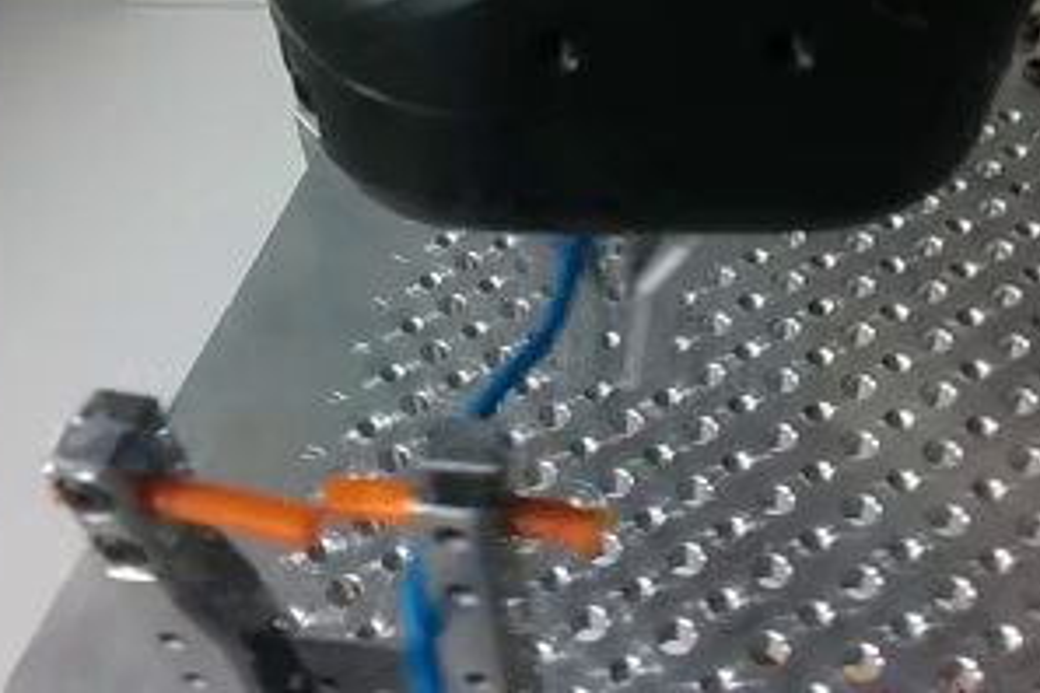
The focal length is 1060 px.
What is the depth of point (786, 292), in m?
0.317
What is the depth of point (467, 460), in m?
0.073
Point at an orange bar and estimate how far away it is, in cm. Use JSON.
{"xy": [208, 505], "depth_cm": 7.8}
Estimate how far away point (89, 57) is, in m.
1.859
